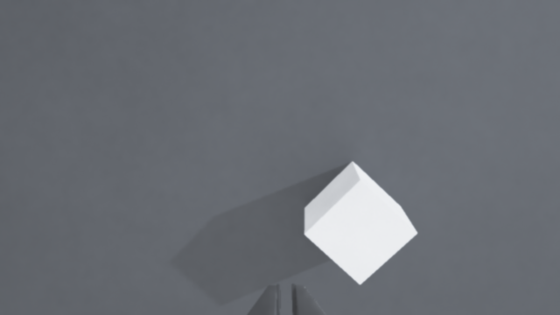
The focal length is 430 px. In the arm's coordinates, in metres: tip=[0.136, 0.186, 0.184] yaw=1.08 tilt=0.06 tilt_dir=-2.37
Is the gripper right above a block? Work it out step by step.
Block: pixel (357, 223)
Spot straight below the gripper: (293, 208)
Offset right in the image ≈ 0.030 m
Offset up in the image ≈ 0.006 m, ignoring height (the point only appears below the landing spot because of the viewpoint)
Image right, in the arm's axes = (cos(yaw), sin(yaw)) = (cos(1.08), sin(1.08)) = (0.471, 0.882)
Image up, in the arm's axes = (-sin(yaw), cos(yaw)) = (-0.882, 0.471)
Move = offset right × image right + offset up × image up = 0.030 × (0.471, 0.882) + 0.006 × (-0.882, 0.471) = (0.009, 0.029) m
Goal = tip + move = (0.136, 0.186) + (0.009, 0.029) = (0.145, 0.215) m
Distance to move = √(0.009² + 0.029²) = 0.030 m
Lined up (within 0.02 m)? 0.030 ≥ 0.02, so no
